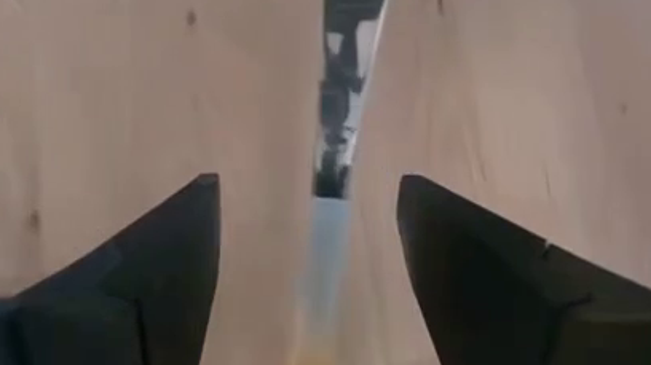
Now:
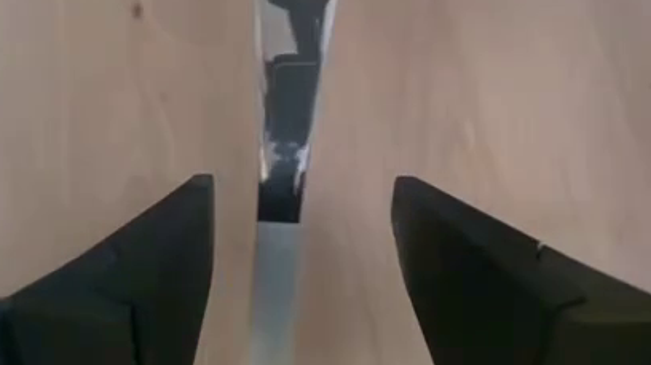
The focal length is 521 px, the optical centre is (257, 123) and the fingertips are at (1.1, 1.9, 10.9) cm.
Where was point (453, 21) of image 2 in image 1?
[459, 42]
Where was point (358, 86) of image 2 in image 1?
[376, 95]
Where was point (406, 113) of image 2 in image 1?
[415, 119]
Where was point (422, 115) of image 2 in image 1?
[428, 121]
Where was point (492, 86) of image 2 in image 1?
[489, 99]
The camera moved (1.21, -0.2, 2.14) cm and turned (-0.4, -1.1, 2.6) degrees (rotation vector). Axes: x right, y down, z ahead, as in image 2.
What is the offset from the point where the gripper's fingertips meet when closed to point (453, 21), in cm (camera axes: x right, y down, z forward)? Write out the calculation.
Match in image 1: (459, 42)
Lens distortion: small
Corrected for the turn = (459, 42) rotated by (0.4, 1.1, -2.6) degrees = (467, 28)
Parallax in x = 467 − 453 = 14 px
Pixels from centre = 467 − 257 = 210 px
Depth = (focal length × move right − pixels from centre × move ahead) / parallax = (521 × 1.21 − 210 × 2.14) / 14 = (630.41 − 449.4) / 14 = 181.01 / 14 = 12.9 cm
Right of the camera = (x − centre x) × depth / focal length = (453 − 257) × 12.9 / 521 = 4.9 cm
Down from the camera = (y − centre y) × depth / focal length = (21 − 123) × 12.9 / 521 = -2.5 cm
Offset = (right, down, depth) − fingertips = (4.9, -2.5, 12.9) − (1.1, 1.9, 10.9) = (3.8, -4.4, 2.0) cm
Between the fingers? no
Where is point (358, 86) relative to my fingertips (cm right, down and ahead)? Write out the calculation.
Match in image 1: (376, 95)
Lens distortion: small
Corrected for the turn = (376, 95) rotated by (0.4, 1.1, -2.6) degrees = (385, 86)
Parallax in x = 385 − 358 = 27 px
Pixels from centre = 385 − 257 = 128 px
Depth = (focal length × move right − pixels from centre × move ahead) / parallax = (521 × 1.21 − 128 × 2.14) / 27 = (630.41 − 273.92) / 27 = 356.49 / 27 = 13.2 cm
Right of the camera = (x − centre x) × depth / focal length = (358 − 257) × 13.2 / 521 = 2.6 cm
Down from the camera = (y − centre y) × depth / focal length = (86 − 123) × 13.2 / 521 = -0.9 cm
Offset = (right, down, depth) − fingertips = (2.6, -0.9, 13.2) − (1.1, 1.9, 10.9) = (1.5, -2.8, 2.3) cm
Between the fingers? no
